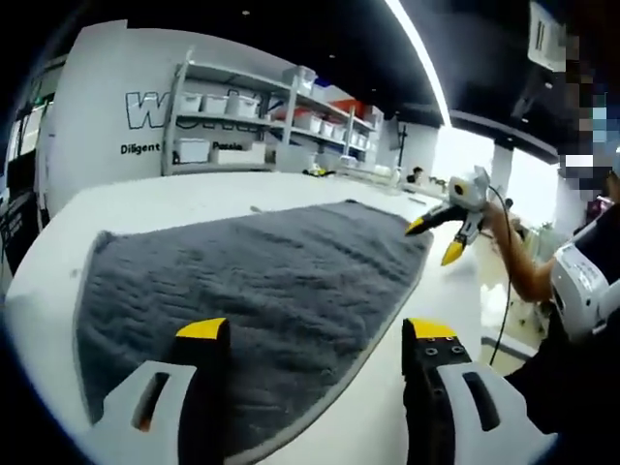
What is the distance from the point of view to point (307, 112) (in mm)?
3327

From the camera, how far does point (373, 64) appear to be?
108.34 inches

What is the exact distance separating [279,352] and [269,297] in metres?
0.063

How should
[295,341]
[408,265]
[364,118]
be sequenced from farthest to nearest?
[364,118], [408,265], [295,341]

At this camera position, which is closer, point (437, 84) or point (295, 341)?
point (295, 341)

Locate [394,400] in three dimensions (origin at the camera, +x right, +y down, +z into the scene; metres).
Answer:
(0.058, 0.121, 0.103)

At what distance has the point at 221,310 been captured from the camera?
0.526 feet

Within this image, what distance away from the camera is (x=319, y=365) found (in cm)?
13.1

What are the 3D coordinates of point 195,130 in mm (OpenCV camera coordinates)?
(-1535, -1315, 2089)

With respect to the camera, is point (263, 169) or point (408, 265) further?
point (263, 169)

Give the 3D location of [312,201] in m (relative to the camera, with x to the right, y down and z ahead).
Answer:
(-0.006, -0.101, 0.658)

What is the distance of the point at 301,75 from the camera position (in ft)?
7.610

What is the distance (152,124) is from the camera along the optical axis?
160.7 cm

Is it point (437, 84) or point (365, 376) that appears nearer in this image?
point (365, 376)

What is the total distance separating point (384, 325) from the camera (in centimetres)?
18.0

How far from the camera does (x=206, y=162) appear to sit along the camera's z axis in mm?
2093

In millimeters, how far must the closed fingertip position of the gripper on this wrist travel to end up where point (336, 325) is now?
65

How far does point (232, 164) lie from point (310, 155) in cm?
107.3

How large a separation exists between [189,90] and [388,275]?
2.919m

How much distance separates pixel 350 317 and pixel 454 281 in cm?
22.3

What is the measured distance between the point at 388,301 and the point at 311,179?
42.45 inches

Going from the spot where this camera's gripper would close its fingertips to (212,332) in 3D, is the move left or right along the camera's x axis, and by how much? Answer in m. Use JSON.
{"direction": "left", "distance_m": 0.049}

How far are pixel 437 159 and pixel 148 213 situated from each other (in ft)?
20.091

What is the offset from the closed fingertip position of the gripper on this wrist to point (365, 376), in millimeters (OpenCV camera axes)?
(42, 59, 1)

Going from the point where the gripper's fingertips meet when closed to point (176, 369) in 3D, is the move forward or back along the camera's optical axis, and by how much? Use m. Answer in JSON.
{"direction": "back", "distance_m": 0.069}

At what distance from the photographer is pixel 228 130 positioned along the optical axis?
2451mm

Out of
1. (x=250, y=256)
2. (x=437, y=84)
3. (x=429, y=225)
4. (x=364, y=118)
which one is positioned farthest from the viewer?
(x=364, y=118)
